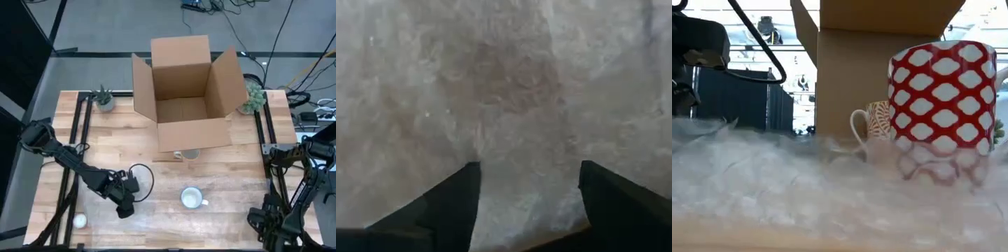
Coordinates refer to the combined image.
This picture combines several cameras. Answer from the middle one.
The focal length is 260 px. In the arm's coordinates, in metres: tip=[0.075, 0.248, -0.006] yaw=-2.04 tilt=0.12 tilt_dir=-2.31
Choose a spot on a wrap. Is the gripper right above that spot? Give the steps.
Wrap: at (487, 84)
Going straight down, the gripper lands at: (528, 170)
Offset right in the image: about -0.016 m
Offset up in the image: about 0.036 m
Image right, in the arm's axes = (cos(yaw), sin(yaw)) = (cos(-2.04), sin(-2.04)) = (-0.452, -0.892)
Image up, in the arm's axes = (-sin(yaw), cos(yaw)) = (0.892, -0.452)
Move = offset right * image right + offset up * image up = -0.016 * (-0.452, -0.892) + 0.036 * (0.892, -0.452) = (0.039, -0.002) m
Goal = tip + move = (0.075, 0.248) + (0.039, -0.002) = (0.114, 0.246) m
Distance to move = sqrt(0.039^2 + (-0.002)^2) = 0.039 m
Lined up (within 0.02 m)? 0.039 >= 0.02, so no
